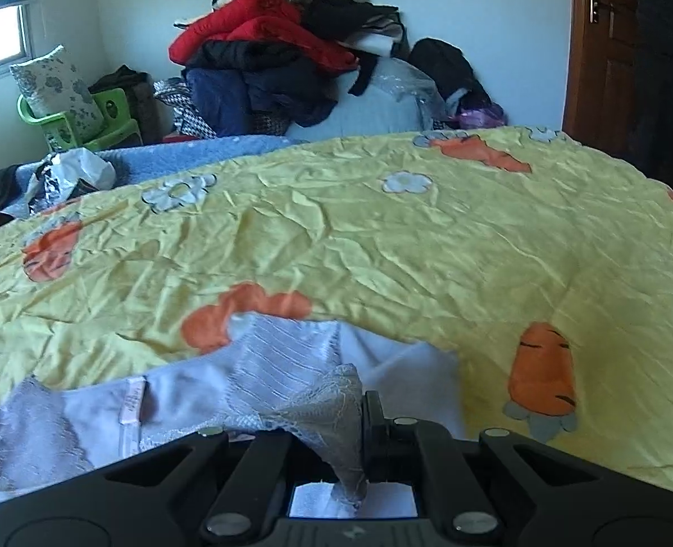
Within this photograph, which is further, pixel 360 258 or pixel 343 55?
pixel 343 55

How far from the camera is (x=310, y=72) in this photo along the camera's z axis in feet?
4.354

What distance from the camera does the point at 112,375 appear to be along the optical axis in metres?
0.253

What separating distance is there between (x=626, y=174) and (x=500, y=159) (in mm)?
192

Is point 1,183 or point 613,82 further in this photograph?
point 613,82

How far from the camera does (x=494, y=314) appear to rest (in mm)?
282

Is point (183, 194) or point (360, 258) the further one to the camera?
point (183, 194)

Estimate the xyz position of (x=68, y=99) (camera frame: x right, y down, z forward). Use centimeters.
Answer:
(-127.7, -84.8, 157.7)

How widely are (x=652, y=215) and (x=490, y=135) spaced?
0.974 ft

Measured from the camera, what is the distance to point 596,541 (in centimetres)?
4.6

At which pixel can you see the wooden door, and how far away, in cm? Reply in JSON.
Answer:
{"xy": [605, 39], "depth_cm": 141.5}

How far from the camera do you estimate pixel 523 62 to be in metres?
1.598

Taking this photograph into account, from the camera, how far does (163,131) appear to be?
214.4cm

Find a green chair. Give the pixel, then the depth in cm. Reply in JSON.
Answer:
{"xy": [121, 134], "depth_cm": 179.9}

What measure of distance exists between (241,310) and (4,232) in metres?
0.488

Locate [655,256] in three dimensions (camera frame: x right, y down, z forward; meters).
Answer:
(0.311, -0.022, 0.324)

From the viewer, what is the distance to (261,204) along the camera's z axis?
0.455 metres

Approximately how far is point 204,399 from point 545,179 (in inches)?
18.28

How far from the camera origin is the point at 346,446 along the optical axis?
0.317 ft
